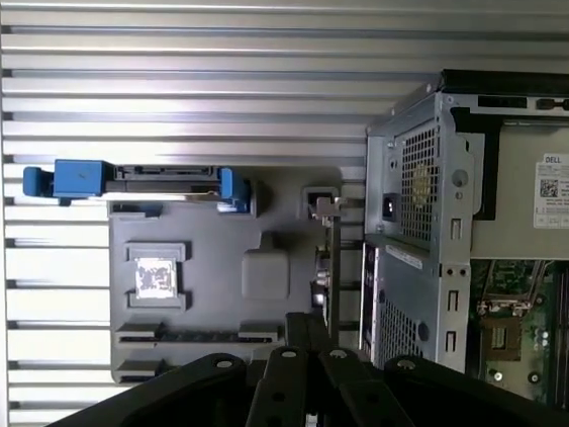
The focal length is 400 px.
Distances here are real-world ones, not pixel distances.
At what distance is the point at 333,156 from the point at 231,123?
0.100 m

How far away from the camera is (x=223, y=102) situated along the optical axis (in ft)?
1.223

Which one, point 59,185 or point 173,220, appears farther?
point 173,220

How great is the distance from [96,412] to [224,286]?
28.8cm

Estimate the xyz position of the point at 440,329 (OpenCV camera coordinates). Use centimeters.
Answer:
(8.3, 6.2, 21.3)

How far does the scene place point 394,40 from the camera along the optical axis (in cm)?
37.5

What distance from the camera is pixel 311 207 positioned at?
0.317m

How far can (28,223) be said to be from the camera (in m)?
0.371

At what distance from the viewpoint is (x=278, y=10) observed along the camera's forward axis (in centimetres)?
37.1

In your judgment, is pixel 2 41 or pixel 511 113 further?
pixel 2 41

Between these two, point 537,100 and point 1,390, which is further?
point 1,390

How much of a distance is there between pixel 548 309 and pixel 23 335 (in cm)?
50.1

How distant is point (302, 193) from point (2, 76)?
0.992 feet

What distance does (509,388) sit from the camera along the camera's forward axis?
0.380 meters

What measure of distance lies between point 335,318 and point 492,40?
11.70 inches

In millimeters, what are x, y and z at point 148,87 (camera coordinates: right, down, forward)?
(-128, -118, 370)

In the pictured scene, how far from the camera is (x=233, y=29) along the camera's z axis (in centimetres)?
37.1

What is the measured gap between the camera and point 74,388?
378mm

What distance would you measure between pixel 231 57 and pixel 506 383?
0.404 metres

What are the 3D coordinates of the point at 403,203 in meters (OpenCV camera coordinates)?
(0.093, -0.007, 0.312)

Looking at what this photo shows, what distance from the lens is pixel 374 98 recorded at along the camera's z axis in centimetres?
37.7
